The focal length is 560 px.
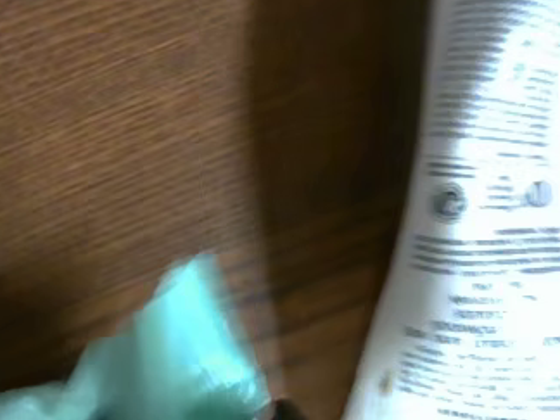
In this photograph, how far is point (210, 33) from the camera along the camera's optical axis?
0.485ft

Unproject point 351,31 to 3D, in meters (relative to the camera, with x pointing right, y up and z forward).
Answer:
(0.019, 0.048, 0.158)

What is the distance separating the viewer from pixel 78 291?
144 mm

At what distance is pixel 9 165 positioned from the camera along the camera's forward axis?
13.6 cm

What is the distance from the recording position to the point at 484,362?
130mm

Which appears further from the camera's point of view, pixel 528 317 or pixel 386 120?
pixel 386 120

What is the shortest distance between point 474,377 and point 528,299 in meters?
0.02

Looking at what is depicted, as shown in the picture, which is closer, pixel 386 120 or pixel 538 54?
pixel 538 54

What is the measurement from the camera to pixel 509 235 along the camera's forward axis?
128 mm

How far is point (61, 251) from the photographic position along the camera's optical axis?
14.1cm

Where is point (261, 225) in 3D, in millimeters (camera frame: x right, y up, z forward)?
(-6, -4, 156)

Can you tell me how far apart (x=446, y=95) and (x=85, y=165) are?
0.287ft

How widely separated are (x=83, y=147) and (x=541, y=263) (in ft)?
0.37

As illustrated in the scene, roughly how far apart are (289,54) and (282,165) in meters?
0.03

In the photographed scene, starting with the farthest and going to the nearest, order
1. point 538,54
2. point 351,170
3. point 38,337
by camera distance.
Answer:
point 351,170 → point 38,337 → point 538,54

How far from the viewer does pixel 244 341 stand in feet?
0.52

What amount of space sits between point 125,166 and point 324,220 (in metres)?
0.06

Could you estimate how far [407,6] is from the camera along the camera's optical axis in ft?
0.53

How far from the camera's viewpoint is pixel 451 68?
12.4 cm

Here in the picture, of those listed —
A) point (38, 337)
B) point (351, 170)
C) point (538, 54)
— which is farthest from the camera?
point (351, 170)

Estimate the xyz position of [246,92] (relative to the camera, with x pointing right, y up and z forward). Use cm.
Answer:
(-1.0, 3.1, 15.2)

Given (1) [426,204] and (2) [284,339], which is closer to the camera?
(1) [426,204]

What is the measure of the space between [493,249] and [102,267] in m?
0.09
